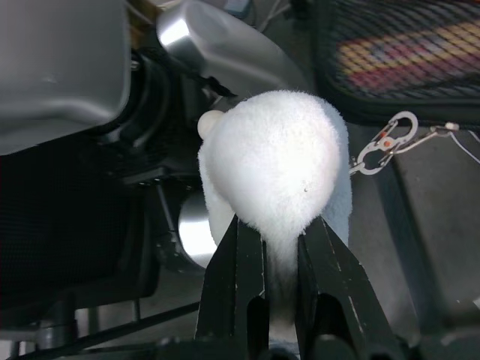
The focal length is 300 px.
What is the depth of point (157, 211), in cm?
25.7
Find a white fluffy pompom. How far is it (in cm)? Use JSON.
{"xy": [274, 160], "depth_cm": 7.3}
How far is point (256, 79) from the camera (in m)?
0.354
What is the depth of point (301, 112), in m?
0.078
